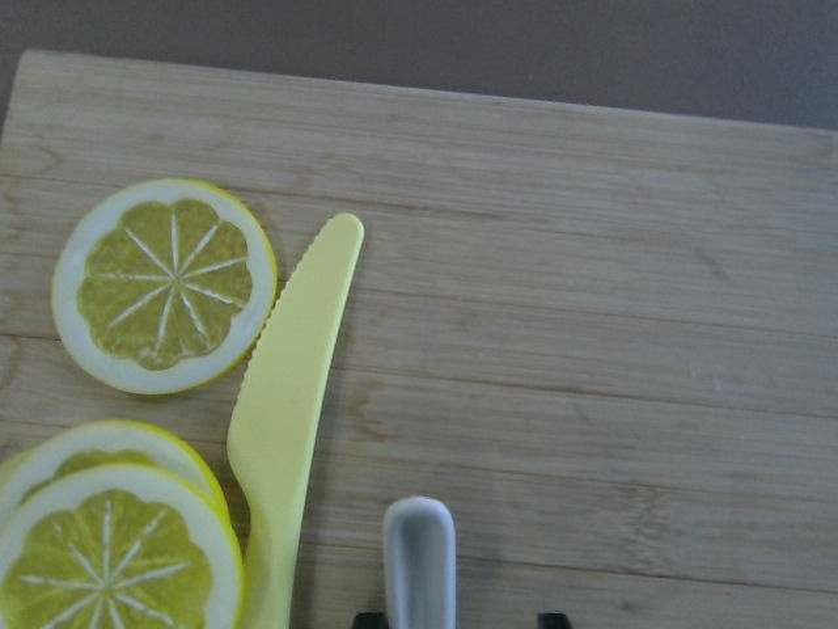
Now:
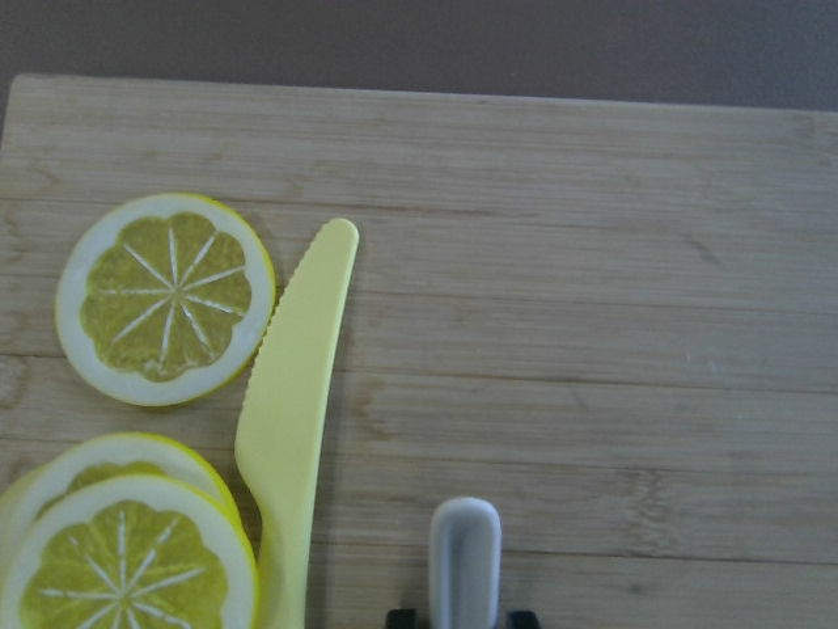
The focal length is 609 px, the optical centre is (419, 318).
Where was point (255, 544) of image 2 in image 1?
[243, 541]
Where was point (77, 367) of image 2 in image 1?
[71, 351]
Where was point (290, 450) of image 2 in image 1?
[283, 446]
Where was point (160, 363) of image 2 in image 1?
[155, 351]
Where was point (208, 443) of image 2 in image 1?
[200, 435]
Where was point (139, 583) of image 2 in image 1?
[122, 575]
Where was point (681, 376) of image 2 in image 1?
[685, 393]
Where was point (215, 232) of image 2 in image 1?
[218, 221]
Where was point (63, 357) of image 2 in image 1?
[57, 339]
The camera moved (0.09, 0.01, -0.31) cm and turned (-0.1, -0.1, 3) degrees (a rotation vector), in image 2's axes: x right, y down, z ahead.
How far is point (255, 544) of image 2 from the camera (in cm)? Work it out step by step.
Match in image 1: (243, 541)
Lens distortion: small
Without the rotation = (243, 541) rotated by (0.1, 0.1, -3) degrees = (256, 549)
Shift in y = 549 − 544 = 5 px, too small to triangulate
Estimated depth ≈ 15.9 cm
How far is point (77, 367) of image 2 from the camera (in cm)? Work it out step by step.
Match in image 1: (71, 351)
Lens distortion: small
Without the rotation = (71, 351) rotated by (0.1, 0.1, -3) degrees = (75, 368)
Shift in x = 75 − 77 = -2 px, too small to triangulate
Estimated depth ≈ 16.5 cm
